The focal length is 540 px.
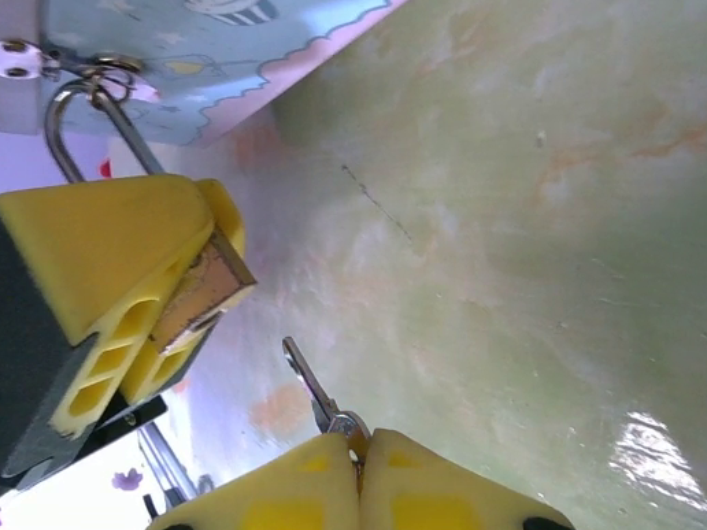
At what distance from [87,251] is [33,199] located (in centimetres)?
1.5

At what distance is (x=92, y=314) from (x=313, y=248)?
95 millimetres

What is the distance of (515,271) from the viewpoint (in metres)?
0.110

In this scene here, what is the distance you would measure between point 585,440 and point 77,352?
0.325 ft

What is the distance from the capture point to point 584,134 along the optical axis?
0.302 ft

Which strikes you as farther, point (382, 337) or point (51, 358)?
point (382, 337)

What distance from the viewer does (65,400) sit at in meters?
0.112

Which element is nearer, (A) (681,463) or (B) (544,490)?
(A) (681,463)

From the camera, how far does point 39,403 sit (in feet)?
0.345

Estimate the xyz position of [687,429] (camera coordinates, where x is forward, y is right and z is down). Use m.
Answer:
(0.084, 0.052, 0.026)

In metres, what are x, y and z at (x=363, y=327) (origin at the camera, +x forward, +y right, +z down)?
(0.167, 0.003, 0.019)

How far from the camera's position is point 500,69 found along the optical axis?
4.16 inches

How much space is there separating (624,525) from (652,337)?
0.036 metres

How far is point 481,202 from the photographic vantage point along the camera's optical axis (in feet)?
0.379

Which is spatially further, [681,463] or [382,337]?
[382,337]

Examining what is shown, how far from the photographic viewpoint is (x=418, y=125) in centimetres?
13.0

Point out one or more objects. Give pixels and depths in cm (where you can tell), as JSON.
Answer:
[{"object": "padlock", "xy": [215, 284], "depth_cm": 12.2}, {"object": "key", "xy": [307, 382]}]

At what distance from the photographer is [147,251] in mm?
110
